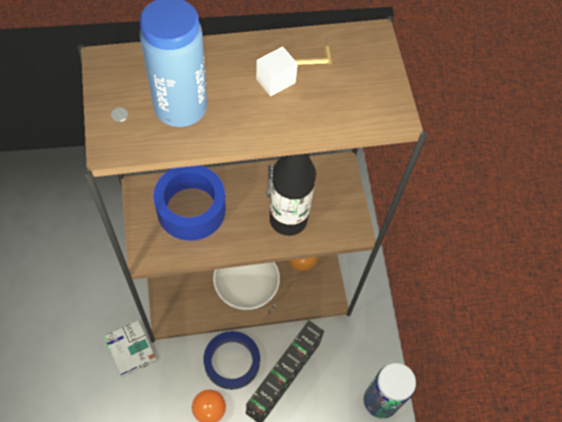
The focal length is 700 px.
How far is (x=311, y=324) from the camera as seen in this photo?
1243 millimetres

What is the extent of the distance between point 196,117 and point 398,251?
176.5 cm

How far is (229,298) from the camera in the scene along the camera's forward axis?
1326 mm

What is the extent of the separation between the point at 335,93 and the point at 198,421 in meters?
0.67

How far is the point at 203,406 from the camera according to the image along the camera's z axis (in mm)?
1196

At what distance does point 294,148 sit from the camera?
2.573ft

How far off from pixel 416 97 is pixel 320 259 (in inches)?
61.05

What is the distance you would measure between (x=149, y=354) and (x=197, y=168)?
40.2 cm

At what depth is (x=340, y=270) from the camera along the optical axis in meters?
1.38

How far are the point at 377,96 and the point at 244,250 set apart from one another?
34.4cm

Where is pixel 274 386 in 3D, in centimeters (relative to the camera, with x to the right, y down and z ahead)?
(-1.0, 30.2, 118.8)

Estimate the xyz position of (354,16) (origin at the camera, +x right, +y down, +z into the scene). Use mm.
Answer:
(129, -342, 1247)

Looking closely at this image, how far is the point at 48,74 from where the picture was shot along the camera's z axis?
4.205ft

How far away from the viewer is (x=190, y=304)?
1327mm

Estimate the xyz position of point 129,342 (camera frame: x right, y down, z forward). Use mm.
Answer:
(-280, 243, 1274)

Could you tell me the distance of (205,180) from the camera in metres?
1.06

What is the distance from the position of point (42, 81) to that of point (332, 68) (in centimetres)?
68.4

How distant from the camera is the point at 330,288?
135.7 centimetres
